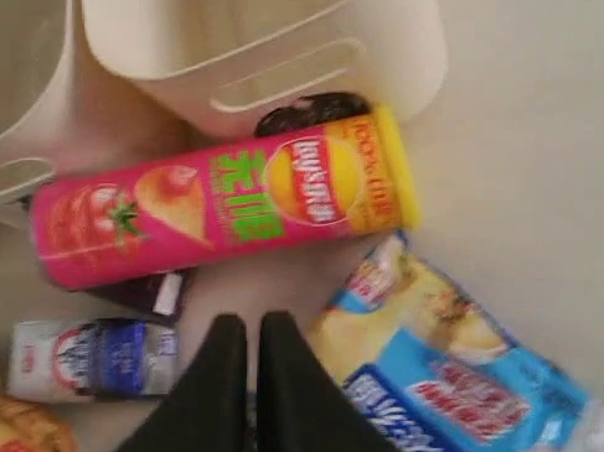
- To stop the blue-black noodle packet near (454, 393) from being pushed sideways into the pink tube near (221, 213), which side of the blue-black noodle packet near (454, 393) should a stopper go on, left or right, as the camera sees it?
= left
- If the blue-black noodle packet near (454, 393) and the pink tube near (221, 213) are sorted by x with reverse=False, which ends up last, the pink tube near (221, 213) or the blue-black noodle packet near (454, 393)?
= the blue-black noodle packet
